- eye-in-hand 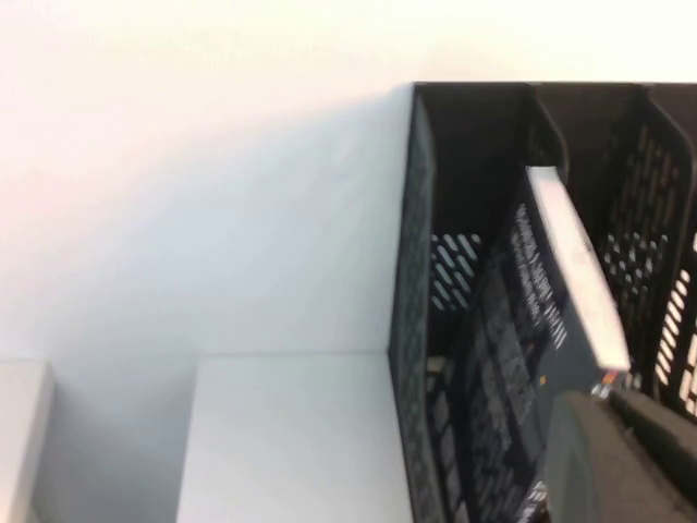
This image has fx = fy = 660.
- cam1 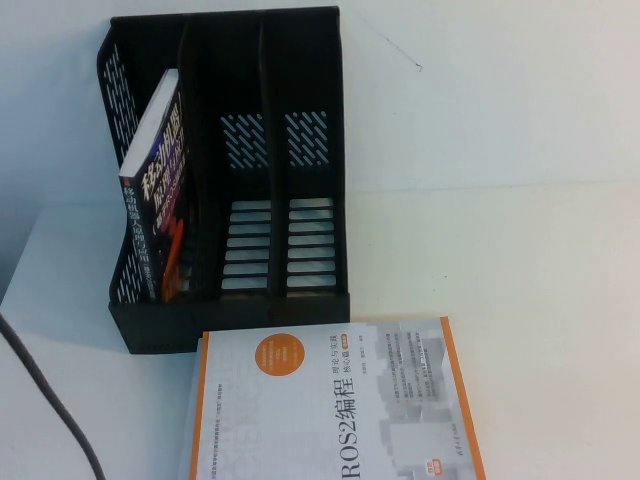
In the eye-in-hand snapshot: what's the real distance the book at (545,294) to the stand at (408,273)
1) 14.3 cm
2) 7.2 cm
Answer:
1
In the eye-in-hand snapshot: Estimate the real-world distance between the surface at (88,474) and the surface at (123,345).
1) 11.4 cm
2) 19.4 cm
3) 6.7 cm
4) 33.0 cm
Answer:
2
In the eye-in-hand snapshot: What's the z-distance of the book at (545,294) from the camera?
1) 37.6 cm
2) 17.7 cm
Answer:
1
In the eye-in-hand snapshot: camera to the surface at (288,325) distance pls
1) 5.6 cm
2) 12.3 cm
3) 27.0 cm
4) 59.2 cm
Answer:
4
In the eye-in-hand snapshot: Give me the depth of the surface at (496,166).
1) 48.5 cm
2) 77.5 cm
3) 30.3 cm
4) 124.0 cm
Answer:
1
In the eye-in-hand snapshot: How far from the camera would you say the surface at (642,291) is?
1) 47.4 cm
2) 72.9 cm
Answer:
1
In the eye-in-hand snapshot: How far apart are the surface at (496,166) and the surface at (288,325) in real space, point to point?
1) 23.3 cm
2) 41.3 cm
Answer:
1
